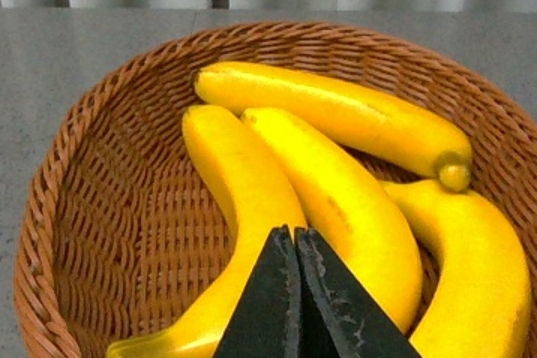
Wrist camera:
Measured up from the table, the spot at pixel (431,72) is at 6 cm.
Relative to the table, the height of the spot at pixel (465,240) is 5 cm.
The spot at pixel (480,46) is 0 cm above the table.
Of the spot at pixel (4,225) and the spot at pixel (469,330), the spot at pixel (469,330) is higher.
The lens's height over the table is 24 cm.
